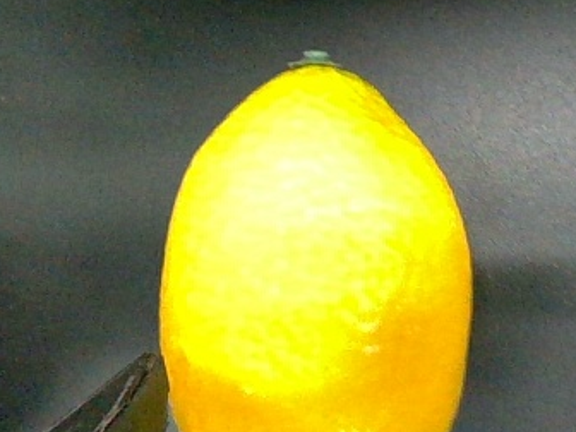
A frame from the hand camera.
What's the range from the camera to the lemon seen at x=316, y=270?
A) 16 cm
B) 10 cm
B)
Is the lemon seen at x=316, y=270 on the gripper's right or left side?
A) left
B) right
A)
